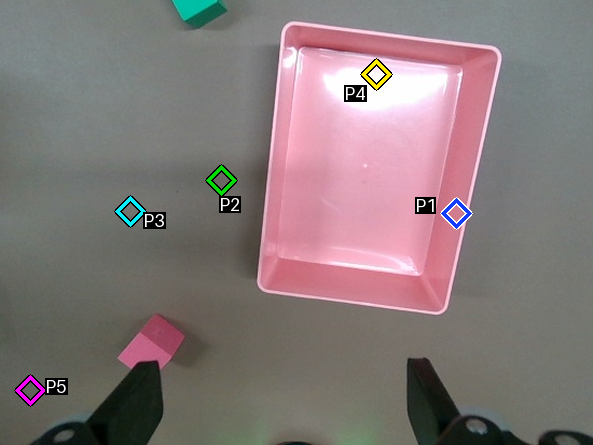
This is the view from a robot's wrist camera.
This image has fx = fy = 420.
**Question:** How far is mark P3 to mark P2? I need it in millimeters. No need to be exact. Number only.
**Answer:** 147

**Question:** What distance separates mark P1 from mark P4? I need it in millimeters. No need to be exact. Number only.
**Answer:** 207

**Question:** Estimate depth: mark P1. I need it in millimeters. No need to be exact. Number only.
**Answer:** 507

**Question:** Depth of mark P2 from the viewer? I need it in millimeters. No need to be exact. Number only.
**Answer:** 599

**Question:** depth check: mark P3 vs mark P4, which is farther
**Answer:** mark P3

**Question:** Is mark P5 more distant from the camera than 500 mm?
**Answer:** yes

